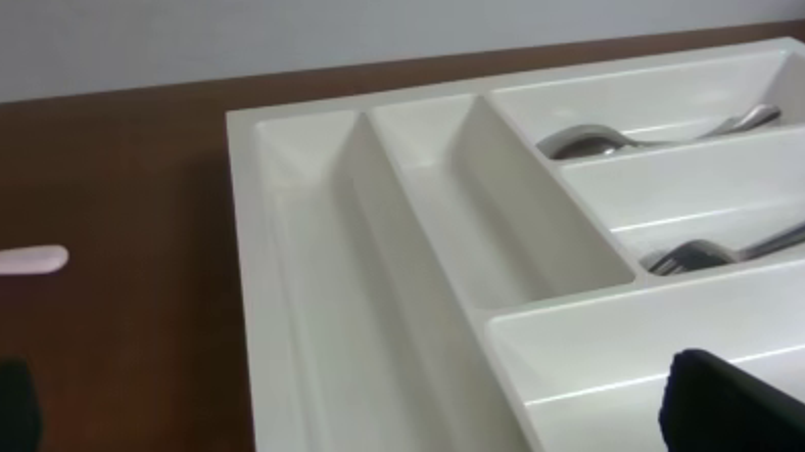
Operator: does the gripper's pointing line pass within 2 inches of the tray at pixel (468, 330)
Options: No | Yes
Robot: No
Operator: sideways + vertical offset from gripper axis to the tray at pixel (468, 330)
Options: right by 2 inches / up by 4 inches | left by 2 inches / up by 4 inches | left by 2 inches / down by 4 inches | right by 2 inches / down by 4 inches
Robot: right by 2 inches / down by 4 inches
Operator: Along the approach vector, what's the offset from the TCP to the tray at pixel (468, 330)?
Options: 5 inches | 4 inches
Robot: 5 inches
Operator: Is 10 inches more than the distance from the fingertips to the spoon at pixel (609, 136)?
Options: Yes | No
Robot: No
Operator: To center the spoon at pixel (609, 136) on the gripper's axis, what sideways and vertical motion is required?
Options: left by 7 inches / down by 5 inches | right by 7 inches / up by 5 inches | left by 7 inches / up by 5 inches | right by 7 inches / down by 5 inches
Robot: right by 7 inches / down by 5 inches
